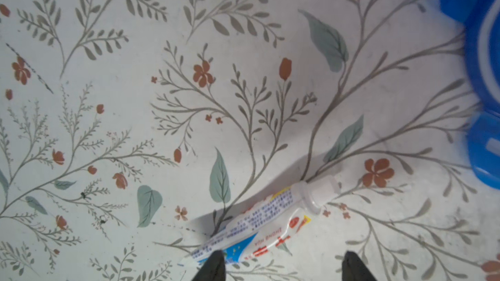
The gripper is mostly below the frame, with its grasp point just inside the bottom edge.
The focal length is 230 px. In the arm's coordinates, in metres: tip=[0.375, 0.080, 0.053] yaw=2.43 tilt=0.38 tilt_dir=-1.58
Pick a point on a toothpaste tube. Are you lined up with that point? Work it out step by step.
Toothpaste tube: pixel (260, 221)
Going straight down, the gripper lands at: (296, 231)
Offset right in the image ≈ -0.021 m
Offset up in the image ≈ -0.001 m
Image right, in the arm's axes = (cos(yaw), sin(yaw)) = (cos(2.43), sin(2.43)) = (-0.757, 0.653)
Image up, in the arm's axes = (-sin(yaw), cos(yaw)) = (-0.653, -0.757)
Move = offset right × image right + offset up × image up = -0.021 × (-0.757, 0.653) + (-0.001) × (-0.653, -0.757) = (0.017, -0.013) m
Target = tip + move = (0.375, 0.080) + (0.017, -0.013) = (0.392, 0.067) m
Length of the move = √(0.017² + (-0.013)²) = 0.021 m
Lined up (within 0.02 m)? 0.021 ≥ 0.02, so no
